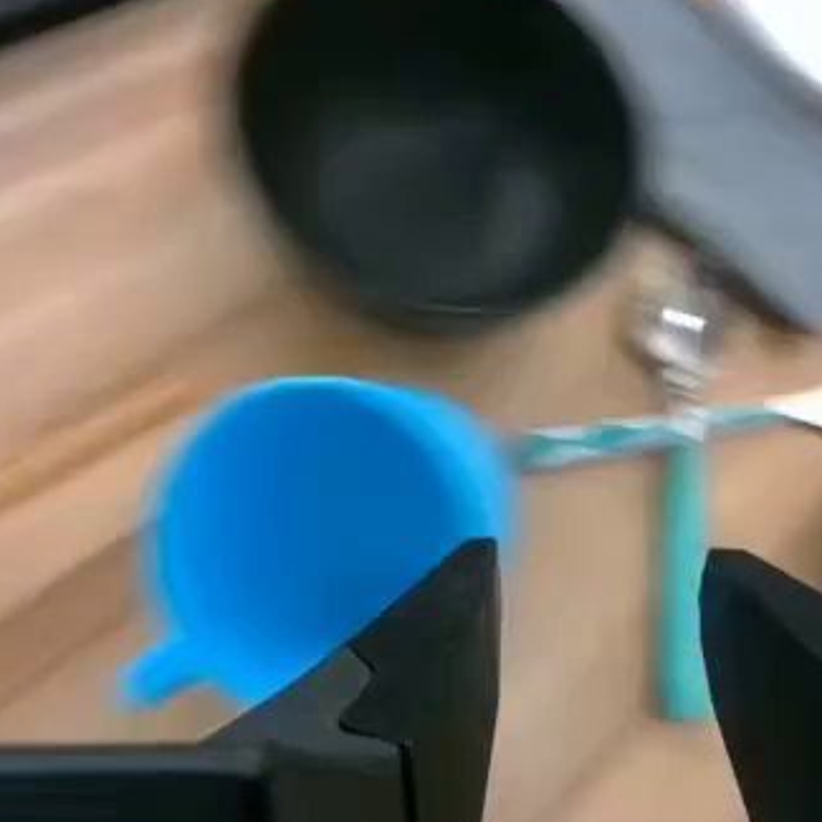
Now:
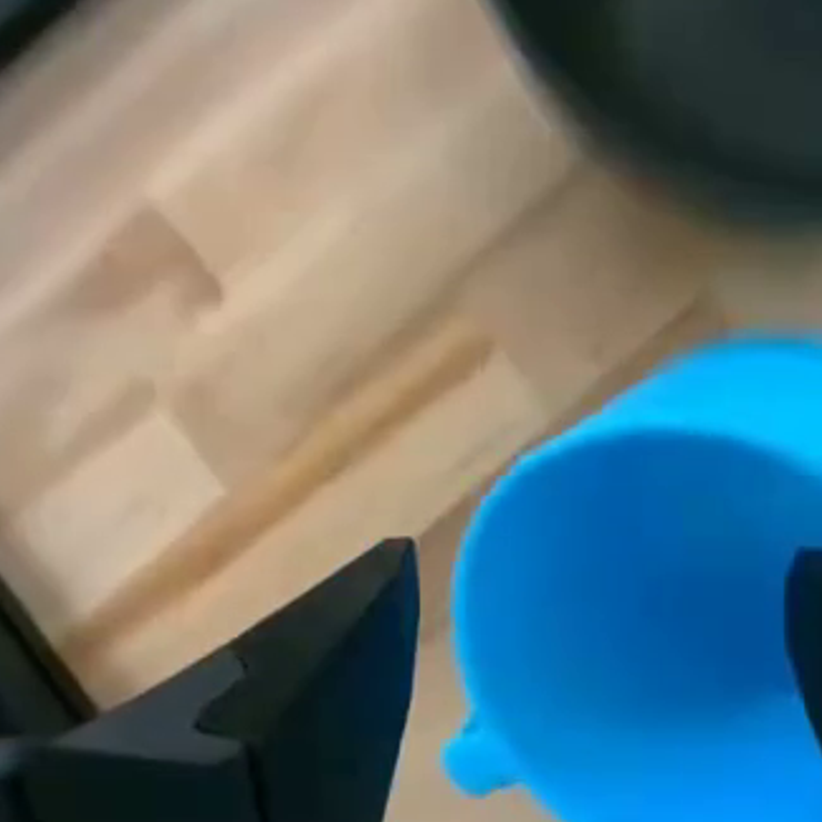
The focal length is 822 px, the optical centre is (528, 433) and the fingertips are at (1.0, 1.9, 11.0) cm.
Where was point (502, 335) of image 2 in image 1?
[201, 397]
